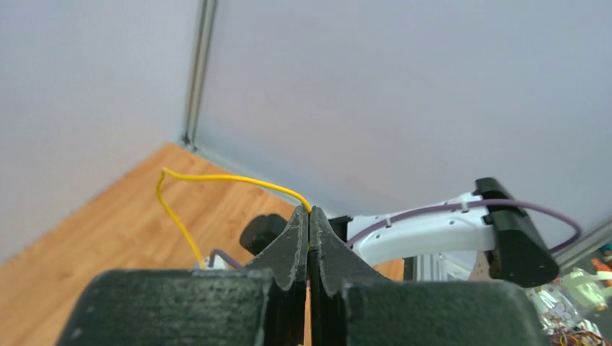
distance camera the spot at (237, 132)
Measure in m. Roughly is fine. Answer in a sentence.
The spot at (237, 132) appears at a camera distance of 0.86 m.
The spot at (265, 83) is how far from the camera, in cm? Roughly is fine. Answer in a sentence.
Measured from the camera, the spot at (265, 83) is 75 cm away.
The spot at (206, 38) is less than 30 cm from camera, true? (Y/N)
N
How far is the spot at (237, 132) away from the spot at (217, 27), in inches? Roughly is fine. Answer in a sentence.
The spot at (217, 27) lies at a distance from the spot at (237, 132) of about 10 in.
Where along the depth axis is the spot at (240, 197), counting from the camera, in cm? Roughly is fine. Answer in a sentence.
Seen from the camera, the spot at (240, 197) lies at a depth of 78 cm.
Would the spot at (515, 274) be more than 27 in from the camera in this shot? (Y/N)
N
